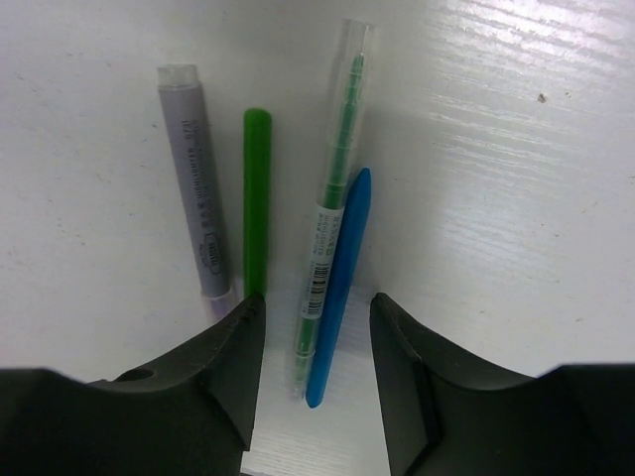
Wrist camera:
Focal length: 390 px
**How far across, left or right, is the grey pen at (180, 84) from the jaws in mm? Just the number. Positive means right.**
-41

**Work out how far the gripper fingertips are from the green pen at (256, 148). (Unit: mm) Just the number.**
61

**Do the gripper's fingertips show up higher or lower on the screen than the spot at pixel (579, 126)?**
Lower.

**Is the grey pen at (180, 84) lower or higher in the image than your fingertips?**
Higher.

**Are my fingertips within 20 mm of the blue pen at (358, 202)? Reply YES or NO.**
NO.

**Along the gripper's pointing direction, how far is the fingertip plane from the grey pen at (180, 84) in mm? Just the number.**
33

